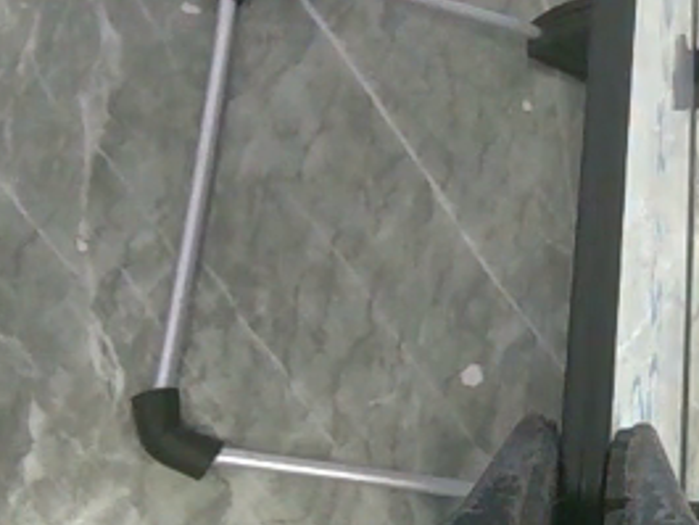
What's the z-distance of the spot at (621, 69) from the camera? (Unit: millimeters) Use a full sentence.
From the lens, the spot at (621, 69) is about 145 mm away.
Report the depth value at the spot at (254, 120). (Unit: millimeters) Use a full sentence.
The camera sees the spot at (254, 120) at a depth of 338 mm.
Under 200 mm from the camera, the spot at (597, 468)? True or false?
true
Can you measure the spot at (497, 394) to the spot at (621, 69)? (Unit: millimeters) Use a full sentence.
The estimated distance from the spot at (621, 69) to the spot at (497, 394) is 201 mm.
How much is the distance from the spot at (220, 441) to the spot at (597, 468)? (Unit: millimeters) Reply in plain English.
Straight-line distance, the spot at (220, 441) to the spot at (597, 468): 189 mm.
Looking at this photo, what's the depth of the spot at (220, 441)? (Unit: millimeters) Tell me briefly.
The camera depth at the spot at (220, 441) is 298 mm.
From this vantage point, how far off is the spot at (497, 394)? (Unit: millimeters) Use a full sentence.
The spot at (497, 394) appears at a camera distance of 336 mm.
